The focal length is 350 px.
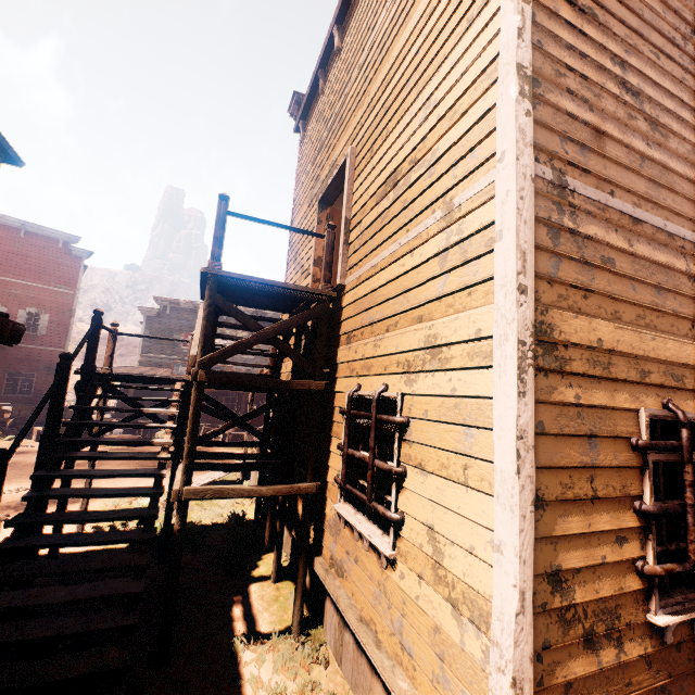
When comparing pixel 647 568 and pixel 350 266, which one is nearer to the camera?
pixel 647 568

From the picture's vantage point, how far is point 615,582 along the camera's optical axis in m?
2.41

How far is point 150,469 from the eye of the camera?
518 centimetres

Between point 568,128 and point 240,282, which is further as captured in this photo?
point 240,282

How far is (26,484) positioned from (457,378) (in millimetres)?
13370

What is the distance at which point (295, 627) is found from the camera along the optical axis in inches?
184

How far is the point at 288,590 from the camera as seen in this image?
581 cm

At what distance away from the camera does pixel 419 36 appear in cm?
411

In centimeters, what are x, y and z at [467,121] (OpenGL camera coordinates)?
(105, 198, -304)

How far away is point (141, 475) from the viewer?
494 cm

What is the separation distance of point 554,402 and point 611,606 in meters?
1.46

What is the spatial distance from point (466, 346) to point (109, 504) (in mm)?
10283

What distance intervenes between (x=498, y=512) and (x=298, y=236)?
27.1 feet

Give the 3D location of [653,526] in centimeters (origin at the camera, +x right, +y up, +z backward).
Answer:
(226, -132, -257)

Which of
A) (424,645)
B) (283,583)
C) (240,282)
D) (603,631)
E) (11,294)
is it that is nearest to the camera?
(603,631)

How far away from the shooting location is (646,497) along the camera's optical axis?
261cm

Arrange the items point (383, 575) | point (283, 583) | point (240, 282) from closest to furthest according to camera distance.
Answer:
point (383, 575) < point (240, 282) < point (283, 583)

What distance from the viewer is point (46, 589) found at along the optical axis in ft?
12.3

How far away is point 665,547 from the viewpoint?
2748 millimetres

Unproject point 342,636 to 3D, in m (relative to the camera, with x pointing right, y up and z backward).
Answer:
(-0.06, -3.55, -4.26)

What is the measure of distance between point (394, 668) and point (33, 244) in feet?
99.2

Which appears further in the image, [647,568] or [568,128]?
[568,128]

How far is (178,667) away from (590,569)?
4.57 metres
